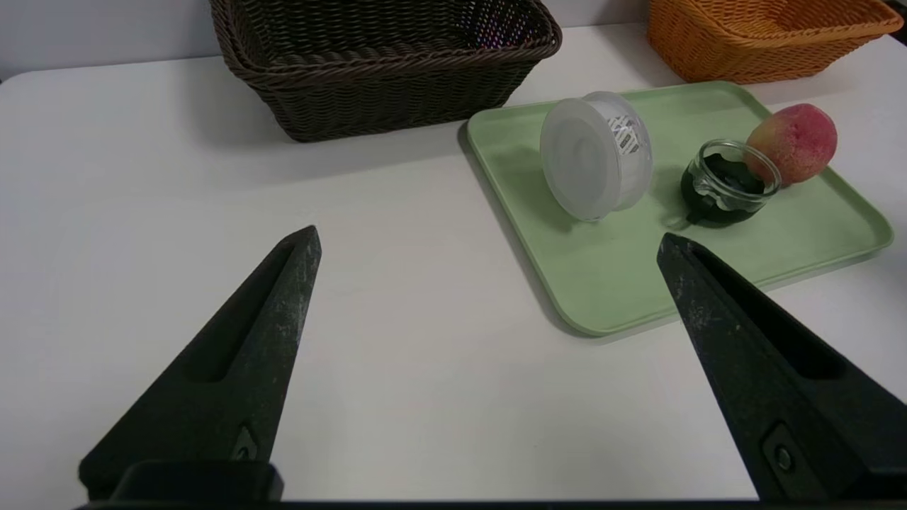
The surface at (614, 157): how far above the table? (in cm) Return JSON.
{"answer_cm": 8.8}
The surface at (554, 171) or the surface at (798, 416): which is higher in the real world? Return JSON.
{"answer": "surface at (798, 416)"}
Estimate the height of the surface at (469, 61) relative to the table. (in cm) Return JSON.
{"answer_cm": 9.6}
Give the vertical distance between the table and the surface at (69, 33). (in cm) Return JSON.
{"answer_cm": 3.6}
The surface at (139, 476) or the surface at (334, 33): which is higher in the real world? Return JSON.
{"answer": "surface at (139, 476)"}
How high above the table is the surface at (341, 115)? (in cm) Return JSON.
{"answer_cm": 3.5}
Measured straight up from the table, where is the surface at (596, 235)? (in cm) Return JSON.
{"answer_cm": 0.0}
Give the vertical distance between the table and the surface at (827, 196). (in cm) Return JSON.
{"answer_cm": 0.0}
